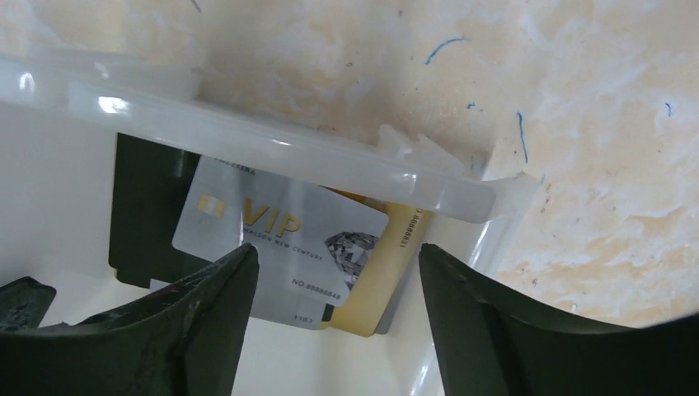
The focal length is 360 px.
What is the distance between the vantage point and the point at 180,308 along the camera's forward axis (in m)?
0.081

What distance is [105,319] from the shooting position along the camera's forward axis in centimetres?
7.3

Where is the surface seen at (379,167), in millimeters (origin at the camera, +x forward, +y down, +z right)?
(92, -8, 8)

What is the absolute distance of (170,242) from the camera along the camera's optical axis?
17.2 centimetres

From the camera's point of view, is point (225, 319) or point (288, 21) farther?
point (288, 21)

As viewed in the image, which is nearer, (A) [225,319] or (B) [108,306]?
(A) [225,319]

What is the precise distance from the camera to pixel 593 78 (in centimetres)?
15.6

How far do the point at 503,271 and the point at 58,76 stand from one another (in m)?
0.194

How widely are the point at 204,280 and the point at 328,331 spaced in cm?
11.3

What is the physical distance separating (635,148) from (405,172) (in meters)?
0.142

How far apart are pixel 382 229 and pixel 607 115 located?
11.6 centimetres

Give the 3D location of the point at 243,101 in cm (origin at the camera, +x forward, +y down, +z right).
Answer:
(15.7, -4.4, -4.7)

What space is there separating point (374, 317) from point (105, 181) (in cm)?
14.9

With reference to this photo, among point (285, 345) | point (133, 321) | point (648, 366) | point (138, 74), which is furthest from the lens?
point (285, 345)

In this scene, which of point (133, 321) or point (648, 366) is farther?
point (133, 321)

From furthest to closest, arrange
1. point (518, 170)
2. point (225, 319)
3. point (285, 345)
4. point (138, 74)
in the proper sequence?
point (285, 345)
point (518, 170)
point (138, 74)
point (225, 319)

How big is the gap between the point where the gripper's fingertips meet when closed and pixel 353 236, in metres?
0.017

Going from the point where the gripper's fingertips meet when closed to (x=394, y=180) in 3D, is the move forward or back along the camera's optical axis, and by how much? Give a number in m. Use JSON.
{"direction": "back", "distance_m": 0.055}

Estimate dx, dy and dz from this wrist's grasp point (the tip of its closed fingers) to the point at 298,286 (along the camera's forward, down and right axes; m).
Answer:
(0.023, 0.021, -0.021)

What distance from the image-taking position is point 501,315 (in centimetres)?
7.5

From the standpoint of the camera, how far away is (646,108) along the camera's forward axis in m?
0.160

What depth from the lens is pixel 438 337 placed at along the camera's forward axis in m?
0.118

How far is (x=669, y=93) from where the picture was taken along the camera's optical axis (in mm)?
158

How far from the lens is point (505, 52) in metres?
0.152

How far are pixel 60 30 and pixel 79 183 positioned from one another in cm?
6.5

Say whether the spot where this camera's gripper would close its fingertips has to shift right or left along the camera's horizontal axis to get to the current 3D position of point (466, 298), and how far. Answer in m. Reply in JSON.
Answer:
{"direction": "right", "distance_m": 0.034}

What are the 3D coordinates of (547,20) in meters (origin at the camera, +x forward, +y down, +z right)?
(0.148, -0.075, 0.083)
